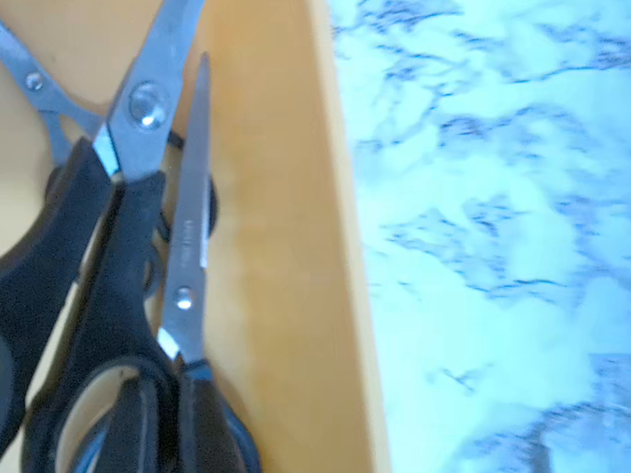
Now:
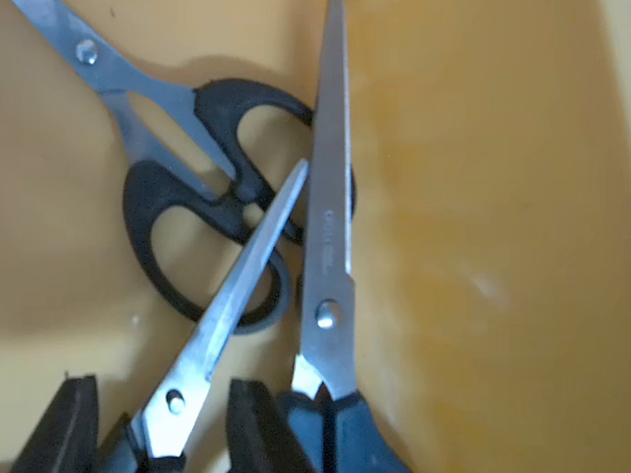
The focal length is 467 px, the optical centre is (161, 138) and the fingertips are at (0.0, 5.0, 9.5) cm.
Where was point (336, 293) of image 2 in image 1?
[192, 282]
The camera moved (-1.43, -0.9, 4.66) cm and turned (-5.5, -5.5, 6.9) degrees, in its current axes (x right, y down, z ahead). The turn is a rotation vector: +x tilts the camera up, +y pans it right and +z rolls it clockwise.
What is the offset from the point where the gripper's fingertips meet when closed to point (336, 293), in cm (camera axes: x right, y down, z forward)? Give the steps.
Same point in image 1: (192, 282)
Lens distortion: small
Without the rotation = (192, 282) rotated by (5.5, 5.5, -6.9) degrees = (250, 228)
Parallax in x = 250 - 336 = -86 px
Pixels from centre = 250 - 161 = 89 px
Depth = (focal length * move right - pixels from centre * move ahead) / parallax = (467 * (-1.43) - 89 * 4.66) / (-86) = (-667.81 - 414.74) / (-86) = -1082.55 / (-86) = 12.6 cm
Right of the camera ≈ 4.7 cm
Down from the camera ≈ 3.9 cm
Offset = (right, down, depth) - fingertips = (4.7, 3.9, 12.6) - (0.0, 5.0, 9.5) = (4.7, -1.1, 3.1) cm
Between the fingers? no
